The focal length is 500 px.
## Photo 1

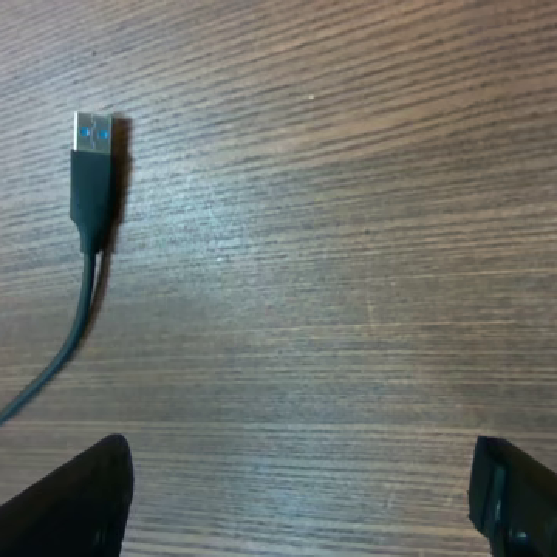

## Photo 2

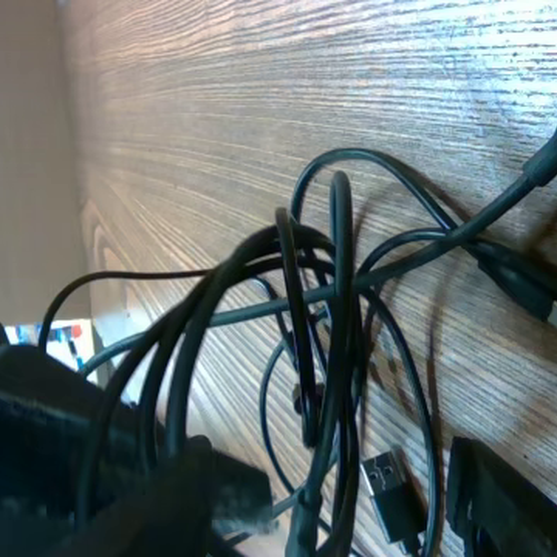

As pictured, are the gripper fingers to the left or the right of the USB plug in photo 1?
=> right
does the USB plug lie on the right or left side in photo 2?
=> right
